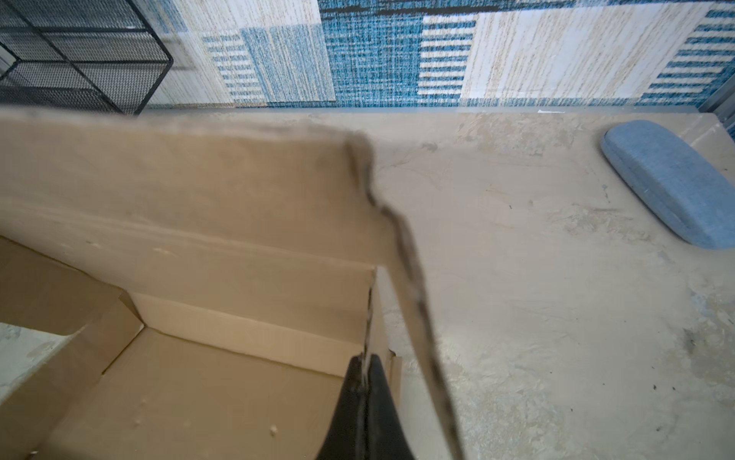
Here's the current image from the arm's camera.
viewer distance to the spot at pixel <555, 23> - 33.1 cm
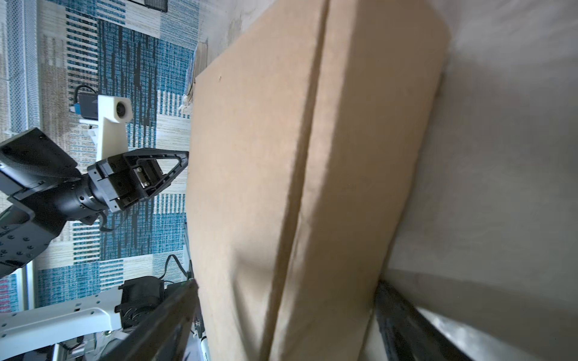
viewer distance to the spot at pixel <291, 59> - 6.5 cm
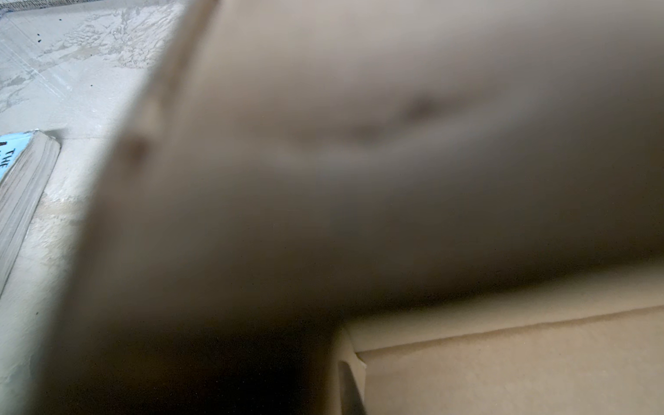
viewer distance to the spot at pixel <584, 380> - 13.7 cm
